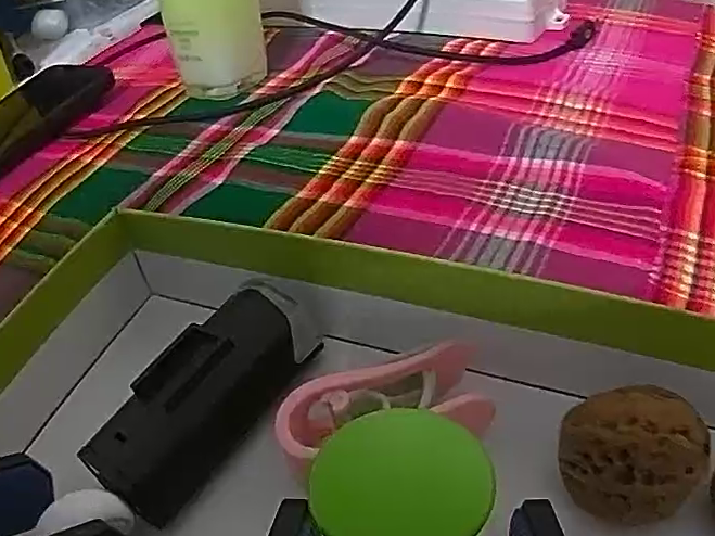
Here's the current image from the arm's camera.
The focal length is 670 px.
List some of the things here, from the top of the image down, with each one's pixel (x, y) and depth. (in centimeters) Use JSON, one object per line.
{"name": "white plastic object", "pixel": [48, 24], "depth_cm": 44.4}
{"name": "black plastic device", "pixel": [211, 386], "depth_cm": 15.1}
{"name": "pink plastic clip", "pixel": [315, 409], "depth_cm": 14.9}
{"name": "walnut", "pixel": [635, 455], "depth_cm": 12.2}

